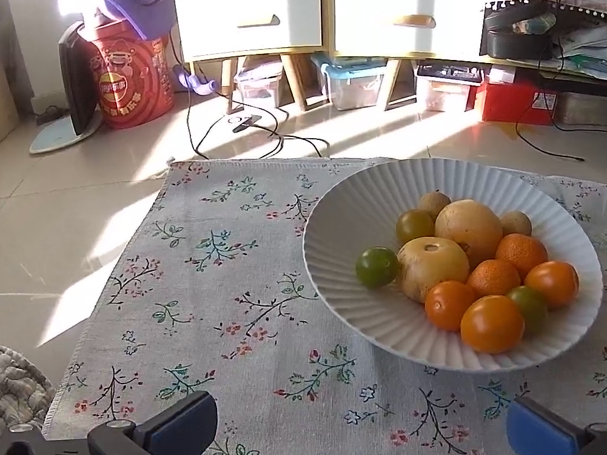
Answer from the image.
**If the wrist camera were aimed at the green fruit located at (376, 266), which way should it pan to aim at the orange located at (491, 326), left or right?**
right

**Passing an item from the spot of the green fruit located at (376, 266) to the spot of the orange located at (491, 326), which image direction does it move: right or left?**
right

